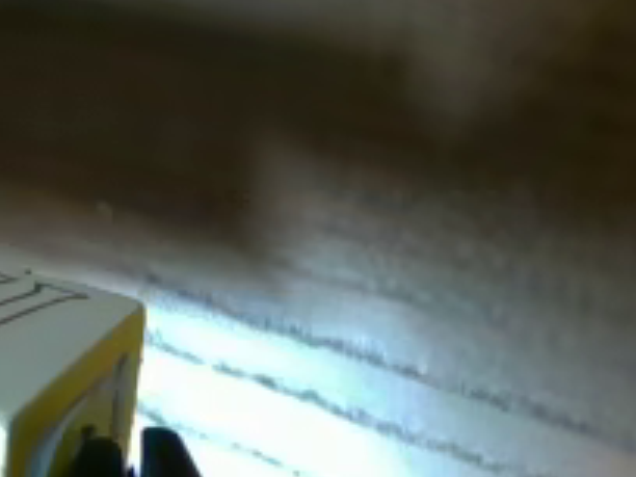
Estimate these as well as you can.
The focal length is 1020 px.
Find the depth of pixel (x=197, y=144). 13.4 cm
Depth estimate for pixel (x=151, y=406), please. 14.5 cm
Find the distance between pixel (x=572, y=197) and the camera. 12.8 cm
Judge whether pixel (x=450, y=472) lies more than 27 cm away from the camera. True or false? false
